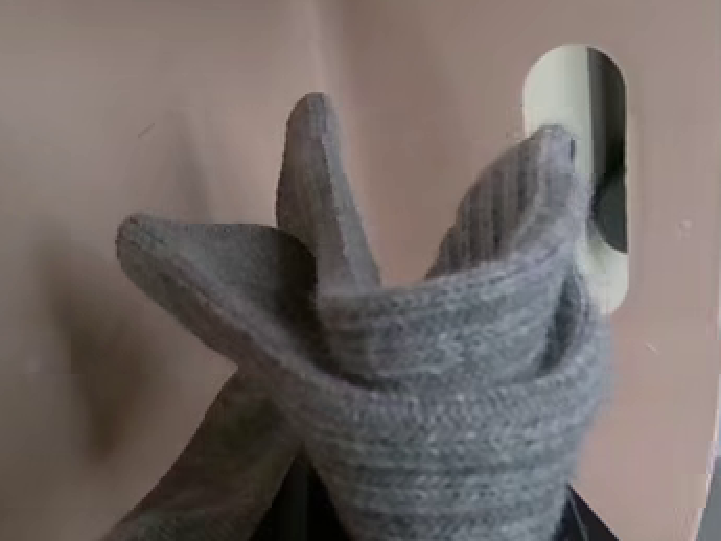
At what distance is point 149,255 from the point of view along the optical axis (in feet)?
0.266

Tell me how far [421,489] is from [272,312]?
0.023 meters

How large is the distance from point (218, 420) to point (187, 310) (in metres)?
0.050

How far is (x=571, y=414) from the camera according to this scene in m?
0.060

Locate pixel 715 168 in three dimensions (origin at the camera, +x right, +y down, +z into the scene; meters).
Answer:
(0.089, -0.025, 0.208)

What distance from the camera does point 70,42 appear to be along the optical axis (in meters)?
0.152

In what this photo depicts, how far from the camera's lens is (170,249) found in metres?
0.081

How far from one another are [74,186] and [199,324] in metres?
0.089

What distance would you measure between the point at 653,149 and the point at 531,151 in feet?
0.500

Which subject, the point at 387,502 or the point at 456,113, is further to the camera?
the point at 456,113

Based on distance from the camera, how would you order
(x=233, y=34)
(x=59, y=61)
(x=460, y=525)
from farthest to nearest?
(x=233, y=34)
(x=59, y=61)
(x=460, y=525)

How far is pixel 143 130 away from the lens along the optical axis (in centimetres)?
16.7

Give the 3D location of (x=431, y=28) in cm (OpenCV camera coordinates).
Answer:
(1.8, -6.1, 21.2)

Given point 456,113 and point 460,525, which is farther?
point 456,113

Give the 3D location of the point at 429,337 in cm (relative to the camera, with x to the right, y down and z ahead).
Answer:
(0.5, 0.5, 5.6)

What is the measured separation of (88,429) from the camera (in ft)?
0.515

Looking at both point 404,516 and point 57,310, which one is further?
point 57,310

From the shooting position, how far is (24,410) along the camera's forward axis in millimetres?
146

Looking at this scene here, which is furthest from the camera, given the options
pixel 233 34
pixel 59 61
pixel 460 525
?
pixel 233 34

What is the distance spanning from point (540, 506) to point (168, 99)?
136mm

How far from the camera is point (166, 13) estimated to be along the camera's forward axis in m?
0.172

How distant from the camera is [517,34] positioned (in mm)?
205
